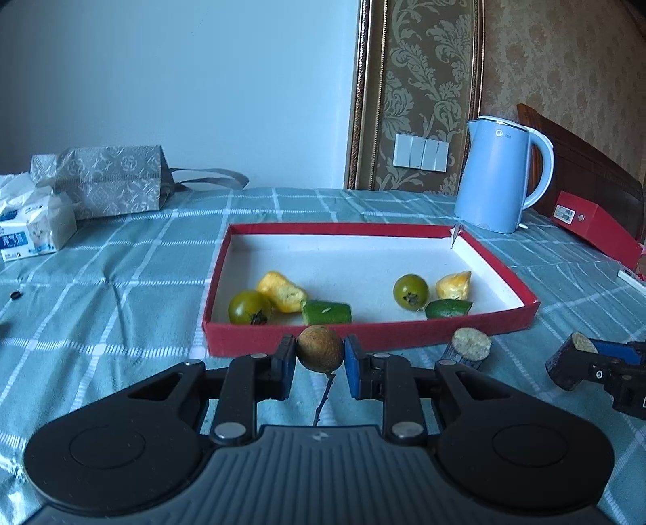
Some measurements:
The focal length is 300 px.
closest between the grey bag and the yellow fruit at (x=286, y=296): yellow fruit
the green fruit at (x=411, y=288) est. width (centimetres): 3.4
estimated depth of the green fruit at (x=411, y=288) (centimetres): 26.5
